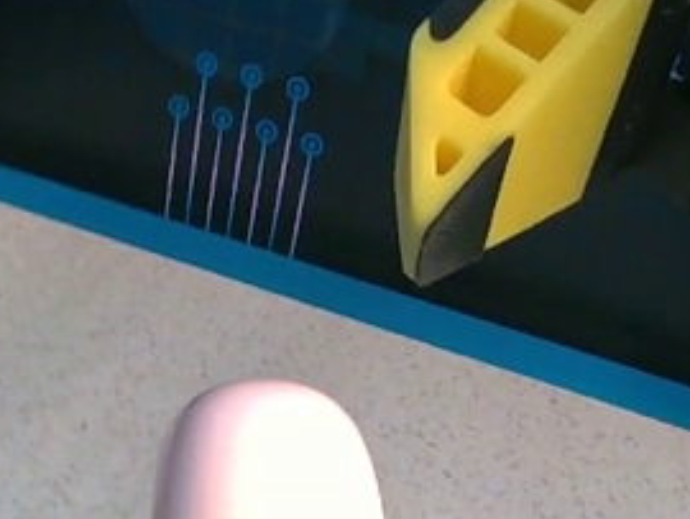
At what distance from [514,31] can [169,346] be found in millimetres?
501

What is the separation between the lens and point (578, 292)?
728 millimetres

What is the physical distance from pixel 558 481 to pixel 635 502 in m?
0.04

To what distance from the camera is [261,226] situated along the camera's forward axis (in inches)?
30.88

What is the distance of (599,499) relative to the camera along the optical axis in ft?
1.93

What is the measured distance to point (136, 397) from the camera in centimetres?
58.9

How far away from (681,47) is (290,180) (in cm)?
57.3

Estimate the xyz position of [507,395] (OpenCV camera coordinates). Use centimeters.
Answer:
(10.5, 8.9, 66.4)

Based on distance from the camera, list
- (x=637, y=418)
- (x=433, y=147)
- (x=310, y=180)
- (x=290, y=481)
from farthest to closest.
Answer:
(x=310, y=180) > (x=637, y=418) > (x=433, y=147) > (x=290, y=481)

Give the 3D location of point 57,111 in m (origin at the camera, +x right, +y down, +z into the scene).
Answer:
(-0.235, -0.121, 0.798)

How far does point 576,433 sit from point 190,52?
0.38 meters

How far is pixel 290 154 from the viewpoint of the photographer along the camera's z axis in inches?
29.58

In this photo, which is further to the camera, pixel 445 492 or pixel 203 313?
pixel 203 313

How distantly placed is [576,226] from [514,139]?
0.56 metres

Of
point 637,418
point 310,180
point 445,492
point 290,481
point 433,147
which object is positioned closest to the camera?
point 290,481

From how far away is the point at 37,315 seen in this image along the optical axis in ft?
2.11

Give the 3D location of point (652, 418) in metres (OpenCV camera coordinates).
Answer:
(0.209, 0.109, 0.695)

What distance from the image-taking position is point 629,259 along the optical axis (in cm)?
70.5

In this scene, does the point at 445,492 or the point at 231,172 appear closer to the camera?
the point at 445,492

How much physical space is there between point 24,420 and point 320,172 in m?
0.30

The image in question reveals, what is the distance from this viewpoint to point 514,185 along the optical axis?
0.17 m

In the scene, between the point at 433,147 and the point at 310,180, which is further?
the point at 310,180

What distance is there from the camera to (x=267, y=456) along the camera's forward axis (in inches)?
3.09
